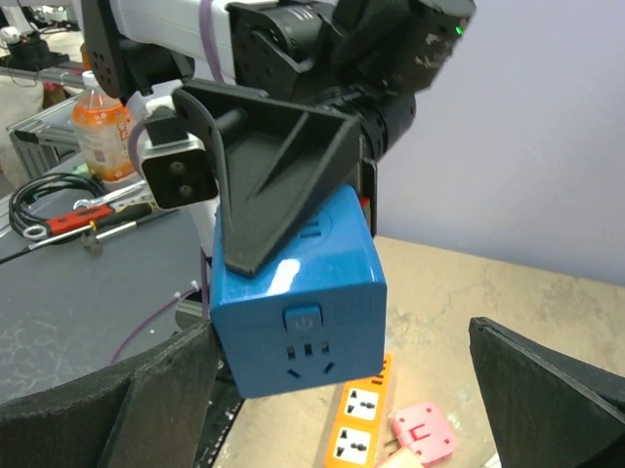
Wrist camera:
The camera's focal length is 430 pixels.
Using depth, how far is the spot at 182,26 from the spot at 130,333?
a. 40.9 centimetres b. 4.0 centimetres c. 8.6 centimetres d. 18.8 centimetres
a
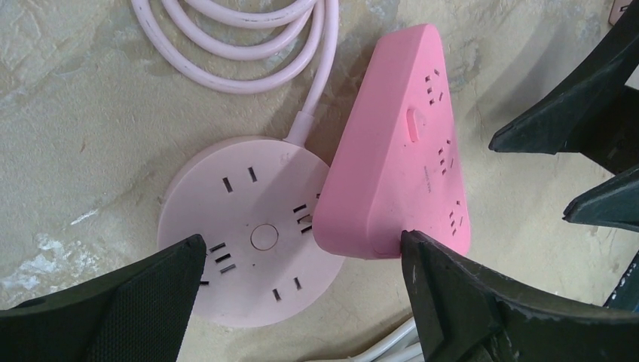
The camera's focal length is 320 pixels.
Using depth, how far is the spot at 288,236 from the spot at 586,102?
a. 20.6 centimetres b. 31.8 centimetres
a
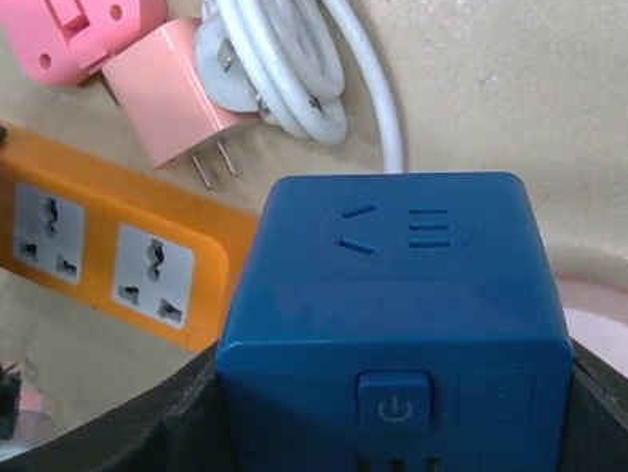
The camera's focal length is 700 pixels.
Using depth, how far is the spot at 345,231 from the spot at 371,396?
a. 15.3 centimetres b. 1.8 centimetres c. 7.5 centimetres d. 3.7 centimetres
d
